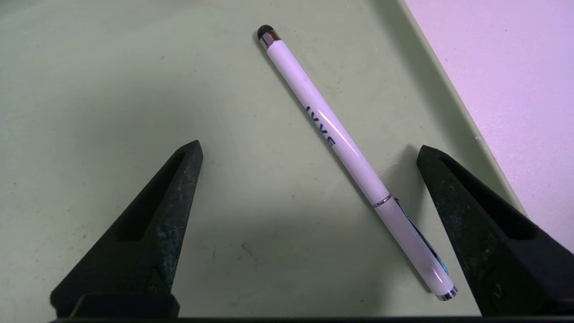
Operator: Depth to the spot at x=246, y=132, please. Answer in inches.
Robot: 5.0 inches.
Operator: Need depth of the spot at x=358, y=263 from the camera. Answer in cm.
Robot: 12.3 centimetres.
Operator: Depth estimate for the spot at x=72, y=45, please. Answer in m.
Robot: 0.130 metres.
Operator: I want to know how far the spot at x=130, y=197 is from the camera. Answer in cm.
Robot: 12.4 centimetres.
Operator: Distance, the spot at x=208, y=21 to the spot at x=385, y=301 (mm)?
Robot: 146 millimetres.
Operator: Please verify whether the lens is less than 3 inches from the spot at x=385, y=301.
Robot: No.
